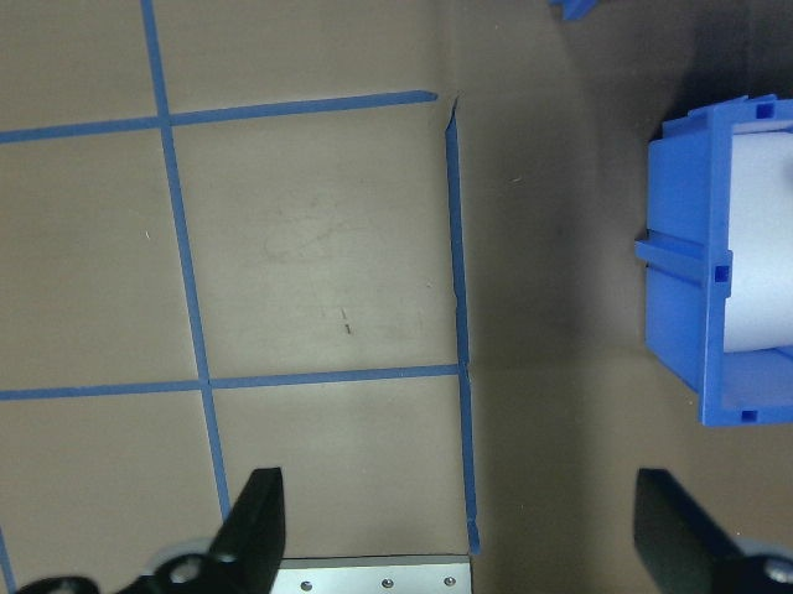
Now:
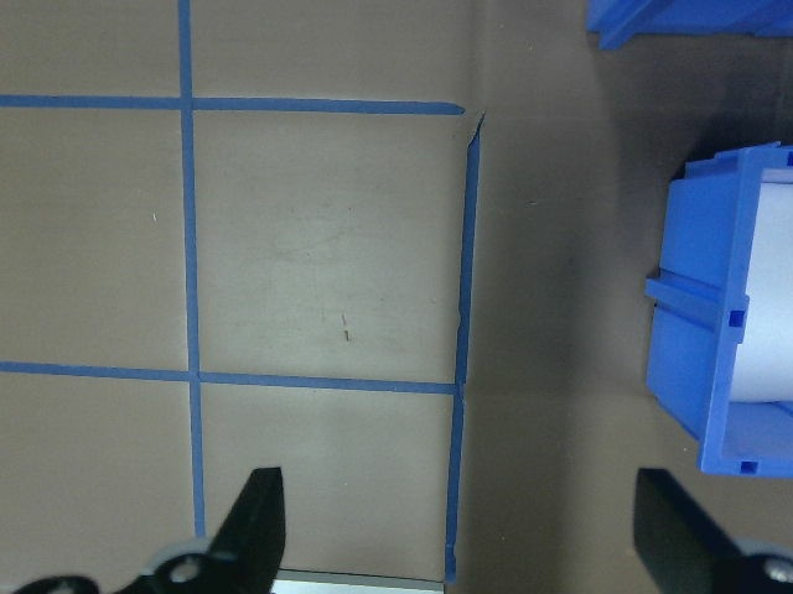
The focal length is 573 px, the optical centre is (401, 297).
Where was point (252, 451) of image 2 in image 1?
[269, 449]
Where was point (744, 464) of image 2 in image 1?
[744, 413]
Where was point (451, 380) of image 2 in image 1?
[455, 361]
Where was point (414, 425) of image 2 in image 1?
[423, 408]
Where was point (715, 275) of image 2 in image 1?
[698, 232]
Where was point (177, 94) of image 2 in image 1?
[155, 113]
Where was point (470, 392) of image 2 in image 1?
[474, 371]
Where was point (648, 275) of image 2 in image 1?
[637, 238]
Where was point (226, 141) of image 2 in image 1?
[207, 153]
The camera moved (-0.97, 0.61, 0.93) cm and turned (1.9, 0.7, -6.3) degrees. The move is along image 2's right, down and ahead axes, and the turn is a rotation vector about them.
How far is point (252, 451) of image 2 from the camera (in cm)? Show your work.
Same point in image 1: (269, 449)
Lens distortion: small
Corrected for the turn = (269, 449) rotated by (-1.9, -0.7, 6.3) degrees = (243, 454)
Shift in x = 243 - 252 = -9 px, too small to triangulate
Depth ≈ 52.5 cm
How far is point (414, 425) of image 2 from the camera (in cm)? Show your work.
Same point in image 1: (423, 408)
Lens distortion: small
Corrected for the turn = (423, 408) rotated by (-1.9, -0.7, 6.3) degrees = (403, 429)
Shift in x = 403 - 414 = -11 px
Pixels from centre = 403 - 401 = 2 px
Depth = (focal length · move right - pixels from centre · move ahead) / shift = (573 · (-0.97) - 2 · 0.93) / (-11) = (-555.81 - 1.86) / (-11) = -557.67 / (-11) = 50.7 cm
